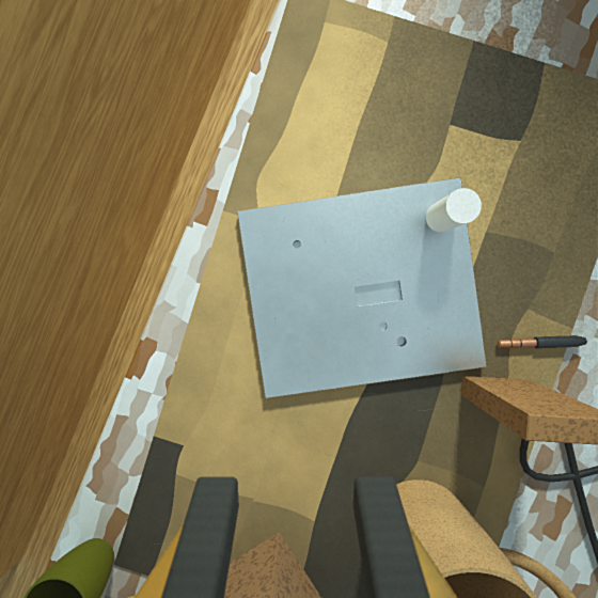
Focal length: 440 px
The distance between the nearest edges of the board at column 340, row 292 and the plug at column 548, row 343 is 0.5 inches.
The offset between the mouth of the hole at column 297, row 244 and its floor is 0.3 inches.
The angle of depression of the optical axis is 88 deg.
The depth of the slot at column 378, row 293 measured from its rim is 0.2 inches.
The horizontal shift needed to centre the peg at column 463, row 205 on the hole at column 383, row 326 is 3.8 inches.
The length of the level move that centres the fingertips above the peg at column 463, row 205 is 5.5 inches.
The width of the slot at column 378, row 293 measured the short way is 0.6 inches.
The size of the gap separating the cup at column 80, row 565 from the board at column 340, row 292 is 7.0 inches.
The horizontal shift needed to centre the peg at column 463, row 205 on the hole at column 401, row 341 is 4.1 inches.
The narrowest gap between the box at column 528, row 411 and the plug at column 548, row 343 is 1.0 inches.
